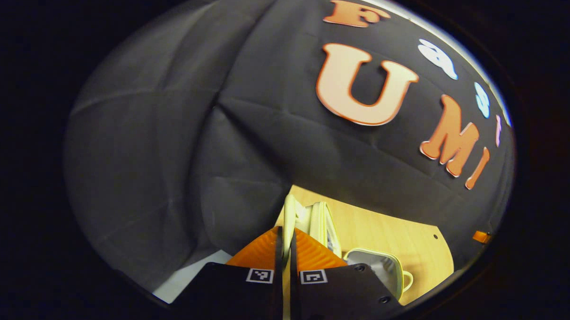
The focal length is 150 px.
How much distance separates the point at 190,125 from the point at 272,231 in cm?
51.4

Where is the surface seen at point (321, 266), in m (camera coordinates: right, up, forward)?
(0.023, -0.079, 0.073)

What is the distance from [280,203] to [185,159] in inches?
19.30

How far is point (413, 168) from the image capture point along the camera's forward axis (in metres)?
0.449

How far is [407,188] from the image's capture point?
49.7cm

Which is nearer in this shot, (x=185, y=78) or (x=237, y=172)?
(x=185, y=78)

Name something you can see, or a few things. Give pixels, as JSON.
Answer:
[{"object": "suitcase lid", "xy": [290, 212]}]

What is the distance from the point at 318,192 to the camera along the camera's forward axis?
2.153 ft

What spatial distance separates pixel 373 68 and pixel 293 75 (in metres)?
0.277

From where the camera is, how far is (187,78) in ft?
1.176

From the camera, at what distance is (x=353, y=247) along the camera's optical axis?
17.31 inches

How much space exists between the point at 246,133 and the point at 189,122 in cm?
22.9

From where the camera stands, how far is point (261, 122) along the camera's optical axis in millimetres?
541

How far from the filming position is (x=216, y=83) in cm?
46.2

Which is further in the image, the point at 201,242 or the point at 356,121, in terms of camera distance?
the point at 201,242

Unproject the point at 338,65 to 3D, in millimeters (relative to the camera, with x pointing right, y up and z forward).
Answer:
(171, 351, 377)

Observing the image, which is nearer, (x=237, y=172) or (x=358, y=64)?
(x=358, y=64)

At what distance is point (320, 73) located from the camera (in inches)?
16.09
